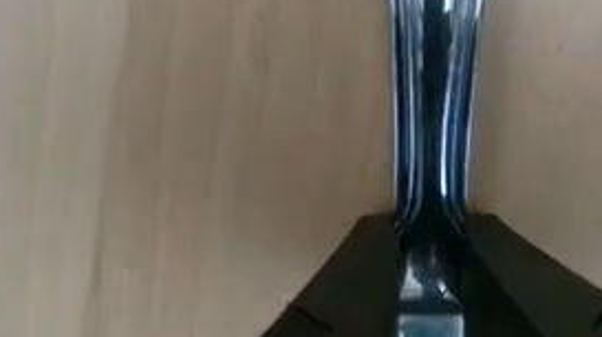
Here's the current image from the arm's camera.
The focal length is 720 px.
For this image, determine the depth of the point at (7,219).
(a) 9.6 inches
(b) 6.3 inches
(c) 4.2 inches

(c)

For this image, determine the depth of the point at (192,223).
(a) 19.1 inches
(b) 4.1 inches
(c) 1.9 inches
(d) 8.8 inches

(b)

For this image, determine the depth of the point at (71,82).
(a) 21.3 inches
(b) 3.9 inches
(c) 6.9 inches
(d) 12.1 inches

(b)

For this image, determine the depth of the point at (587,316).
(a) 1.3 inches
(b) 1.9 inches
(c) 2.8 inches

(c)

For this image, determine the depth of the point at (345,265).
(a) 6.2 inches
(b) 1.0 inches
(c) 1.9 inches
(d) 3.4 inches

(d)

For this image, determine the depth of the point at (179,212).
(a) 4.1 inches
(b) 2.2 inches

(a)

